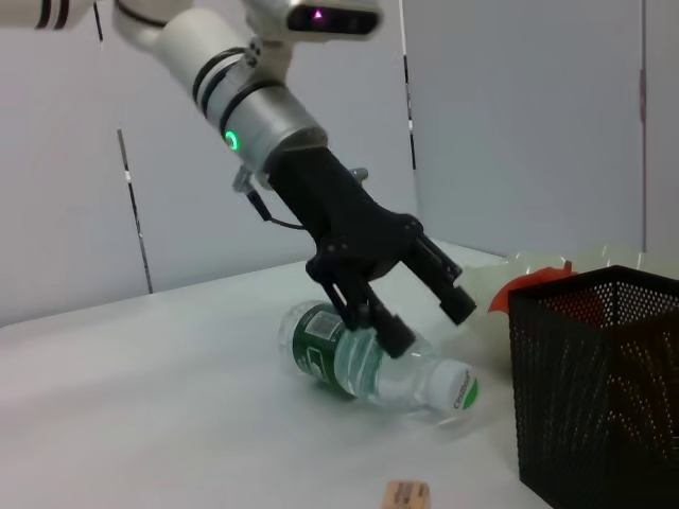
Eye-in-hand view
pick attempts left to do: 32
How distant is the spot at (142, 406) from the bottle seen at (371, 366)? A rough figure will do. Use a full sentence.
Answer: distance from the bottle seen at (371, 366) to the spot at (142, 406) is roughly 195 mm
Distance from camera: which is greater, the bottle seen at (371, 366) or the spot at (135, 210)? Use a full sentence.
Answer: Of the bottle seen at (371, 366) and the spot at (135, 210), the one farther from the camera is the spot at (135, 210).
What is the depth value of the spot at (166, 231)? A rough figure will do. Use a full sentence.
Answer: Along the camera's viewing axis, the spot at (166, 231) is 857 mm out.
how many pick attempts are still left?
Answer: there are 32 pick attempts left.
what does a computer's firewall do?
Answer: filters network traffic
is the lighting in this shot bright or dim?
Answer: it's brightly and fairly evenly lit.
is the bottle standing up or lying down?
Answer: the bottle is lying on its side.
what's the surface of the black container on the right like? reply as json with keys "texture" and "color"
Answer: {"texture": "mesh with lots of small holes", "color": "black"}
